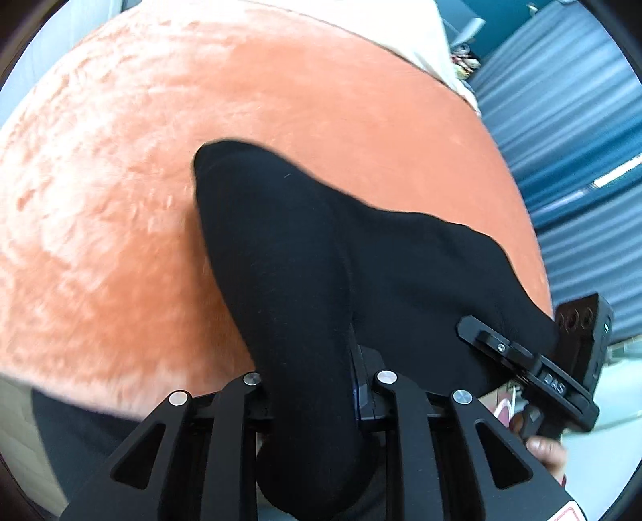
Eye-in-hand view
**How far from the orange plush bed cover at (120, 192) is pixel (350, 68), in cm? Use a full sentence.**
Pixel (350, 68) and the orange plush bed cover at (120, 192) are 58.6 cm apart.

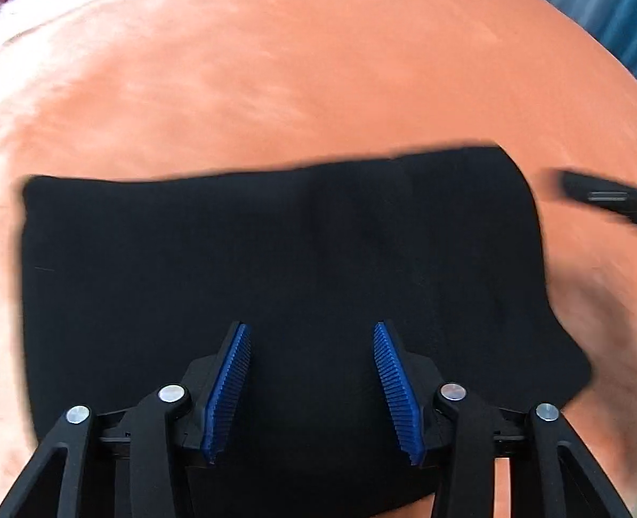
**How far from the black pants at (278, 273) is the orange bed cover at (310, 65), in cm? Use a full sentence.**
The orange bed cover at (310, 65) and the black pants at (278, 273) are 22.7 cm apart.

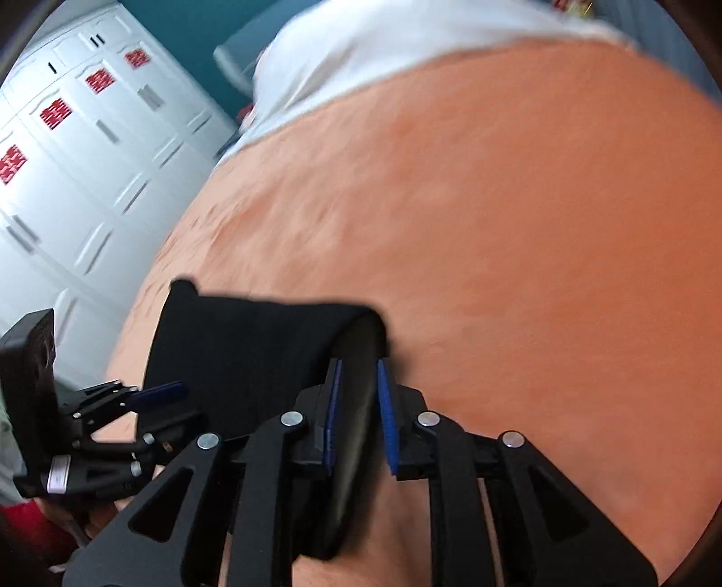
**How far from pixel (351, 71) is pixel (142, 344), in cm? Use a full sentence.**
Pixel (142, 344) and pixel (351, 71) are 98.3 cm apart.

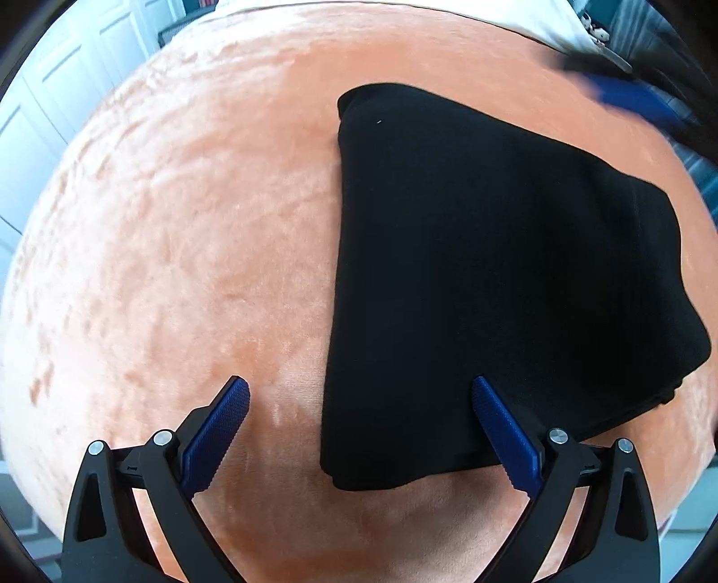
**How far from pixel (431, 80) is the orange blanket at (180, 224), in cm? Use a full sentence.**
The orange blanket at (180, 224) and pixel (431, 80) are 29.1 cm apart.

